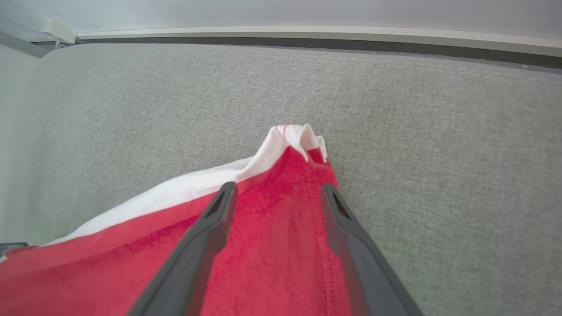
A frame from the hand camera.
| depth to point (138,96) | 24.7 cm. |
| nearest pick (point (262,132), point (142,96)) | Point (262,132). |
| point (253,144) range from camera | 18.6 cm. |
| farther from camera (point (201,162) vs point (322,134)) | Point (201,162). |
